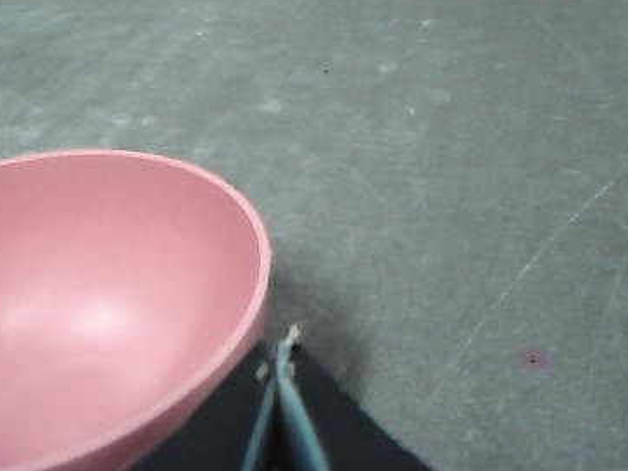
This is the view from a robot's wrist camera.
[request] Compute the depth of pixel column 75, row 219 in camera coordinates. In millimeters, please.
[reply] 295mm
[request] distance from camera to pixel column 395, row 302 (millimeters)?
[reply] 324mm
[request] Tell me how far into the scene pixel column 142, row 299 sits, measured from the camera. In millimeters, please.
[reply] 297mm
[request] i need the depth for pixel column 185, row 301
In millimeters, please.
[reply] 289mm
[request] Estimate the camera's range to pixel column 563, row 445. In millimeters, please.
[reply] 264mm
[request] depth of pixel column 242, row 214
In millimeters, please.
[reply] 254mm
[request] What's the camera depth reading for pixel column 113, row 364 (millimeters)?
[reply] 292mm
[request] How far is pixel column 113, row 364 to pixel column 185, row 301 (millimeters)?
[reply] 37mm
